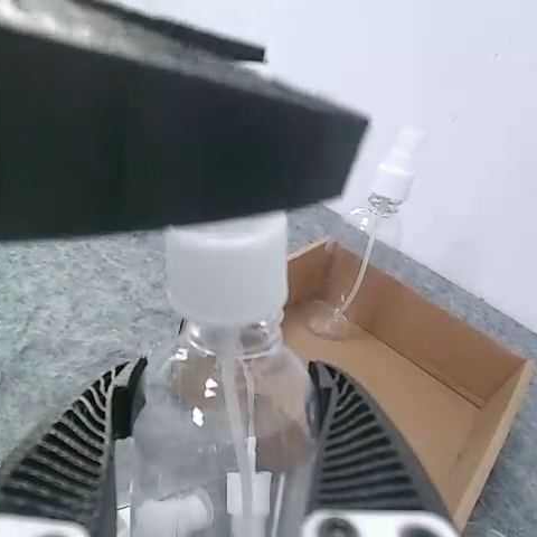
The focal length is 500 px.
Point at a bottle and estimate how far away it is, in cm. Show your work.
Pixel: (376, 218)
Edge pixels: (325, 337), (416, 129)
Size in the image = √((416 − 325)² + (337 − 129)²) = 227 px
Physical size ≈ 14.9 cm
Distance = focal length × physical size / size in the image = 500 × 14.9 / 227 = 32.8 cm
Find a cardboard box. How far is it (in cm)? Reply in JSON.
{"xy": [451, 388], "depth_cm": 34.1}
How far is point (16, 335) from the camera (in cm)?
28.6
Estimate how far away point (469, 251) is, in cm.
45.7
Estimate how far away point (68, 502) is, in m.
0.079
